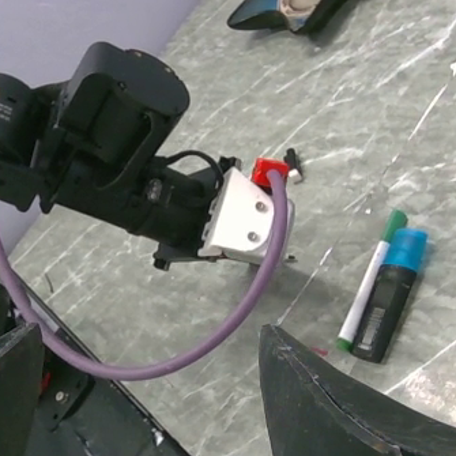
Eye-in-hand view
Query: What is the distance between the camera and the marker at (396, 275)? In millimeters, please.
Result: 391 mm
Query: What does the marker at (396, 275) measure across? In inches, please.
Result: 1.0 in
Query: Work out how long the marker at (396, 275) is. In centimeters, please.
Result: 10.4 cm
